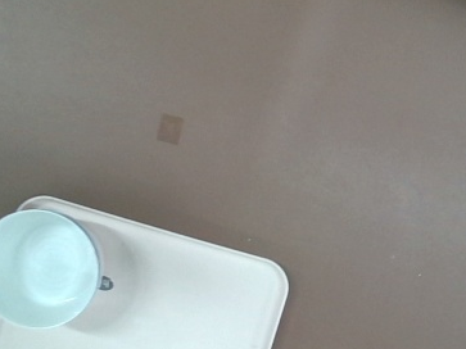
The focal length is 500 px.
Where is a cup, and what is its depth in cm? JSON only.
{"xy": [39, 277], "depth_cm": 52.2}
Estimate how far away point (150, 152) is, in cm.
53.9
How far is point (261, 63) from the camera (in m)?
0.54
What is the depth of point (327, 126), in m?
0.55
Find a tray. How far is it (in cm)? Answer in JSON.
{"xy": [170, 348], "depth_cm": 55.8}
